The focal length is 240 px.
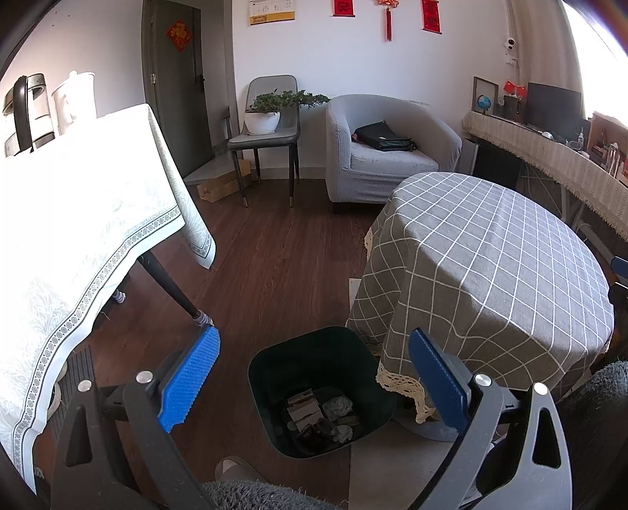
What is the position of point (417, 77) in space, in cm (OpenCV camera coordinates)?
(74.6, -128.7, 121.1)

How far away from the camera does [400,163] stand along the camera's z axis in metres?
1.071

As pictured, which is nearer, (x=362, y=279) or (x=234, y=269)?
(x=362, y=279)

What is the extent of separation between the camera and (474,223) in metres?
0.303

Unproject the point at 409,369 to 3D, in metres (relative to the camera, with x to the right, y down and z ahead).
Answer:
(0.131, 0.147, 0.282)

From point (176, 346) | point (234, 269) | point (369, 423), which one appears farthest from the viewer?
point (234, 269)

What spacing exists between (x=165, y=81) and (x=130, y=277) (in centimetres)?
185.2

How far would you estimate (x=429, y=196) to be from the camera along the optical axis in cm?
36.6

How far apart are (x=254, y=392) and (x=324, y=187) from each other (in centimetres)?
149.0

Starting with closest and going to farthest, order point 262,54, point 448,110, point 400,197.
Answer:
point 400,197
point 262,54
point 448,110

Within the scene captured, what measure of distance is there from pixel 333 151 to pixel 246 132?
66.1 cm

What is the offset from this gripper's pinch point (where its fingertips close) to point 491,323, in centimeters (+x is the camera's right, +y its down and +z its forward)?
(17.0, 2.6, 4.5)

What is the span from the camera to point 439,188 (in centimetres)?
39.8

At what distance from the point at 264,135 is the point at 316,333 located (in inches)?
48.35

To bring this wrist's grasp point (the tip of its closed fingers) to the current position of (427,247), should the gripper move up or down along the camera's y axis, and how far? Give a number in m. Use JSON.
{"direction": "up", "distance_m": 0.049}

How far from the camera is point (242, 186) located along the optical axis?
4.743ft

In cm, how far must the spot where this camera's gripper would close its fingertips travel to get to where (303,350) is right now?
37.8

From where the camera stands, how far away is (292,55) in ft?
3.966

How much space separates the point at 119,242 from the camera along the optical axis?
0.336 m

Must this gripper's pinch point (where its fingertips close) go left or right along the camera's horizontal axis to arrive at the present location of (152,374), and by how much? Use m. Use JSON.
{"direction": "left", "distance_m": 0.058}

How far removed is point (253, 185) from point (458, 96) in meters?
1.744

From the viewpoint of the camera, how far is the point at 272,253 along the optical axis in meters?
1.106

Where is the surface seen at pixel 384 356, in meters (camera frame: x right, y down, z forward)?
(0.104, 0.139, 0.317)

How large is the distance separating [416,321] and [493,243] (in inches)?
6.29

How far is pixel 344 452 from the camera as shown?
0.472 meters

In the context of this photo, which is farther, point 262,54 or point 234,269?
point 262,54

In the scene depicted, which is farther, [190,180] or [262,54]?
[190,180]
